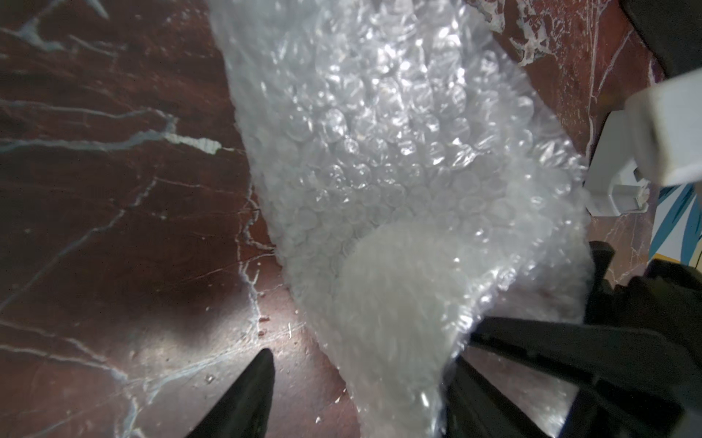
Question: Is the distance from the camera to the spot at (500, 405) greater than the distance to the spot at (587, 123)?
Answer: nope

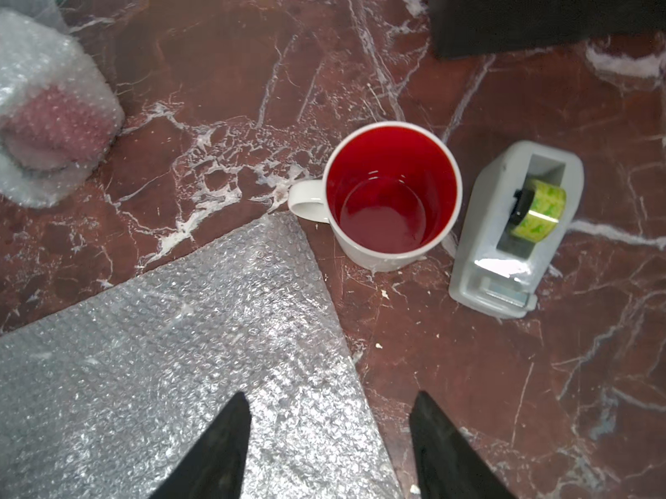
Question: Is the distance from the camera to the mug seen at (393, 190) greater than the distance to the spot at (151, 156)?
Answer: nope

